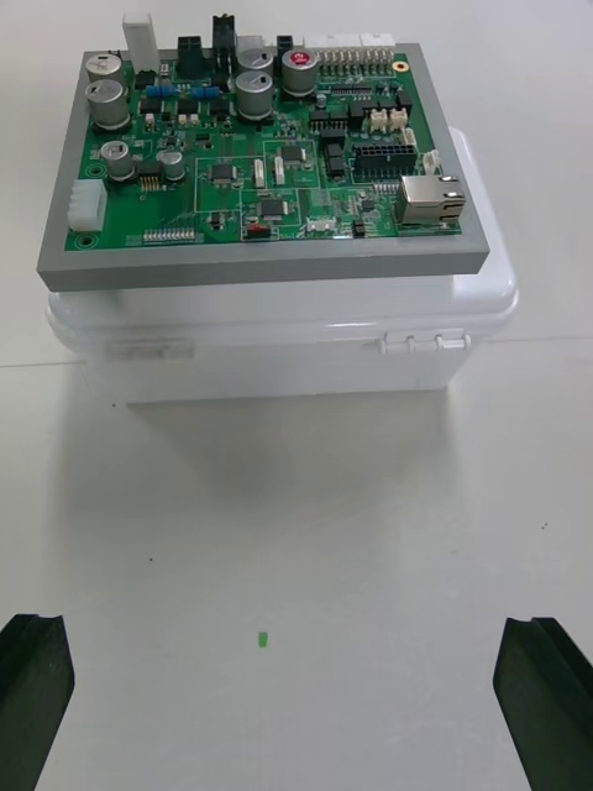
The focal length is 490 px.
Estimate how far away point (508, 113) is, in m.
0.503
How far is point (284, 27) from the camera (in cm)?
56.1
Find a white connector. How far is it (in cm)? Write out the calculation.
Location: (87, 204)
Opposite edges: (70, 203), (105, 208)
Span in pixels = sqrt((105 - 70)^2 + (208 - 203)^2) = 35 px
Physical span ≈ 1.5 cm
Depth = focal length * physical span / span in pixels = 490 * 1.5 / 35 = 21.0 cm
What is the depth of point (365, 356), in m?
0.291
